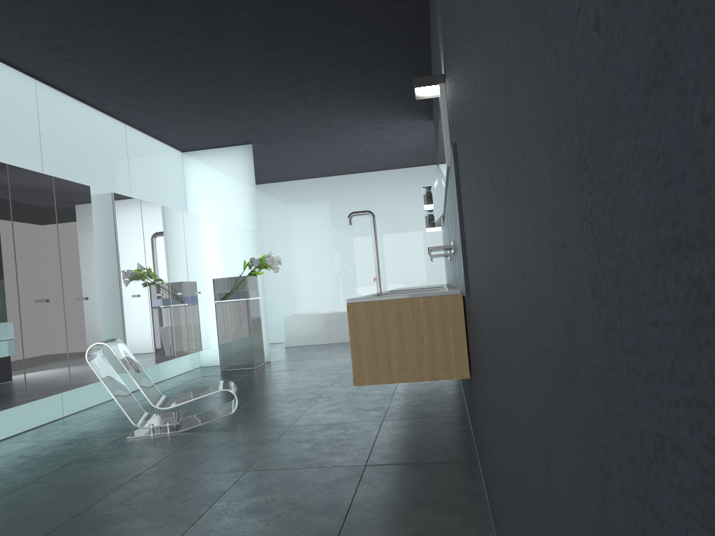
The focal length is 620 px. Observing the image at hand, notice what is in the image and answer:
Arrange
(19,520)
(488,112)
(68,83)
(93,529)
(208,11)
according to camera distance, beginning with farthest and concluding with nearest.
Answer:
(68,83) > (208,11) > (19,520) > (93,529) > (488,112)

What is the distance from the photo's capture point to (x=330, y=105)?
8.87 metres

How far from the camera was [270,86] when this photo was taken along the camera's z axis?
786cm

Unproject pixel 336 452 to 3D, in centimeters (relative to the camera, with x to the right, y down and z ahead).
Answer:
(-15, 121, 439)

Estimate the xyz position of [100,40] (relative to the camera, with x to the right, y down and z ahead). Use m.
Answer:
(-2.51, -2.36, 6.06)

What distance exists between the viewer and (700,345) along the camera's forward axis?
375mm

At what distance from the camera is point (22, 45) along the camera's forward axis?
603 centimetres

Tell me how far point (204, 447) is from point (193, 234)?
565cm

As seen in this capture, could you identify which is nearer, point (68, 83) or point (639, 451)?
point (639, 451)

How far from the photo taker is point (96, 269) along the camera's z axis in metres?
7.03

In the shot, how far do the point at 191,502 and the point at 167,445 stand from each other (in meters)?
1.59

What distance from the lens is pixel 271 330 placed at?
1457cm

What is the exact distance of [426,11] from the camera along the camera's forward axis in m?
6.06

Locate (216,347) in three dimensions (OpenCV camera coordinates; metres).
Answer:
(-2.45, 1.15, 10.76)

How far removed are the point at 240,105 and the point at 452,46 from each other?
6.26 m

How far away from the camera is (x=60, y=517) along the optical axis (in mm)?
3517

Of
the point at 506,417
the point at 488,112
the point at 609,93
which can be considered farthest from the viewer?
the point at 506,417

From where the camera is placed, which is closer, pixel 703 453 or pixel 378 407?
pixel 703 453

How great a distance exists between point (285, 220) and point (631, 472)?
14.2 m

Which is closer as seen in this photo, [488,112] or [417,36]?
[488,112]

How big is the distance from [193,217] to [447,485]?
7.60 meters

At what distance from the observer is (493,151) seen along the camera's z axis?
1447 mm

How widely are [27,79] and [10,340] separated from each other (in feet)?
9.90
